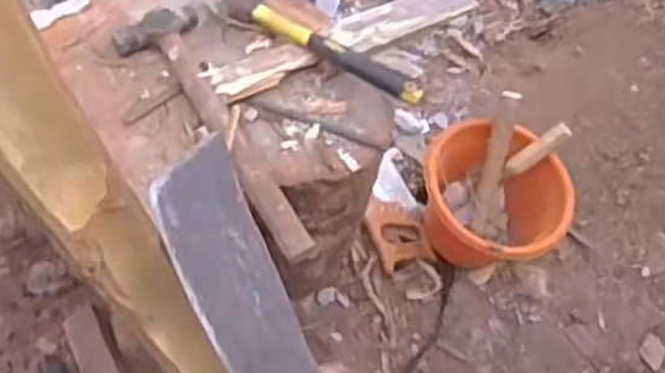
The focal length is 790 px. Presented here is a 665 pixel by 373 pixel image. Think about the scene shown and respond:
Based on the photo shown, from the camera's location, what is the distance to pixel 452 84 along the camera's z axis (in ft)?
5.43

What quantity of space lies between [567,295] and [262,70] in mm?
794

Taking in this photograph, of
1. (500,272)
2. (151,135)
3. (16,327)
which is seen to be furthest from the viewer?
(500,272)

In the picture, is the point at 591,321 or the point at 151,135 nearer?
the point at 151,135

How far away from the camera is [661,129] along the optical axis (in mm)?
1566

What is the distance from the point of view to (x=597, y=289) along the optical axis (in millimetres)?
1426

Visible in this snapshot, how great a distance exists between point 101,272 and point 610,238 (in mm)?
1234

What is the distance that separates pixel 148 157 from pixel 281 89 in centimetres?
17.0

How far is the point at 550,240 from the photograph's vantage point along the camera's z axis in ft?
4.24

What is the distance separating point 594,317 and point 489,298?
0.19 m

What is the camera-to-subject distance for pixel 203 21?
2.932ft

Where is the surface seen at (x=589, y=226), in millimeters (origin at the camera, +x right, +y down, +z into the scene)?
(475, 73, 1489)

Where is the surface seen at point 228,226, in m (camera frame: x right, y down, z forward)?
(-0.067, 0.025, 0.505)

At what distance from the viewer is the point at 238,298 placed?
0.49 m

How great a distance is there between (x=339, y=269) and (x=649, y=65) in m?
0.79

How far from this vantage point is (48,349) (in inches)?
49.58

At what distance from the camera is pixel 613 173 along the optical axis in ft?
5.04

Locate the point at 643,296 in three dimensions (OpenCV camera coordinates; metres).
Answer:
(0.560, 0.199, 1.456)

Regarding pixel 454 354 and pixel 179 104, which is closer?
pixel 179 104

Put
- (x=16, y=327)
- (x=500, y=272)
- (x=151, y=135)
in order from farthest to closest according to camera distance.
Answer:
(x=500, y=272), (x=16, y=327), (x=151, y=135)

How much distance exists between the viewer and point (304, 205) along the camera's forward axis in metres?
0.92

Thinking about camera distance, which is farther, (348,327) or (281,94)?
(348,327)

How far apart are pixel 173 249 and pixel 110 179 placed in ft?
0.28
